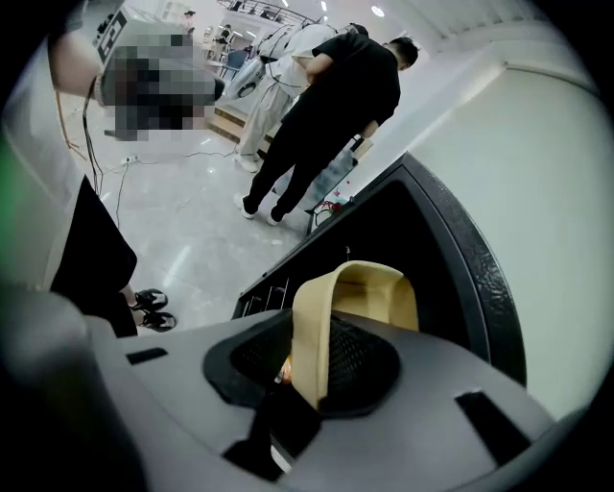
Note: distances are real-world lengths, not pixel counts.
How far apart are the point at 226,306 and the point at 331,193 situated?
132.2 centimetres

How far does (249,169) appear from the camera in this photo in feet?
4.724

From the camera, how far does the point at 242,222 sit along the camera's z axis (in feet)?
3.731

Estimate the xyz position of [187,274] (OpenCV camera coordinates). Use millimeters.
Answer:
(-744, 199, 744)

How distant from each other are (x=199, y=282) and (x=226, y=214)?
1.893ft

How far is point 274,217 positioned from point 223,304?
0.797 m

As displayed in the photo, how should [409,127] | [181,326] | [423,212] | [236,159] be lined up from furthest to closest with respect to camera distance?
[236,159] → [409,127] → [181,326] → [423,212]

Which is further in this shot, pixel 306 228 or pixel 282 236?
pixel 306 228

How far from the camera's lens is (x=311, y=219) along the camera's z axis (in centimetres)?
159.3

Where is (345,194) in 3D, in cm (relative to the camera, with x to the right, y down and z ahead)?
(39.5, -48.2, 138.7)

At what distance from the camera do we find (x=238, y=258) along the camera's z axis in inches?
38.93

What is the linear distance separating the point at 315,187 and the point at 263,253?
32.40 inches

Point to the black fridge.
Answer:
[404,251]

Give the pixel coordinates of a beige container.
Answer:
(350, 308)

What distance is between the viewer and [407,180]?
144mm

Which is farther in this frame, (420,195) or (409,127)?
(409,127)

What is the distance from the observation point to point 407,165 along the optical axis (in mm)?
152

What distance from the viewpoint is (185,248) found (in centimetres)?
79.8

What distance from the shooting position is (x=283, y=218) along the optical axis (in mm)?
1423
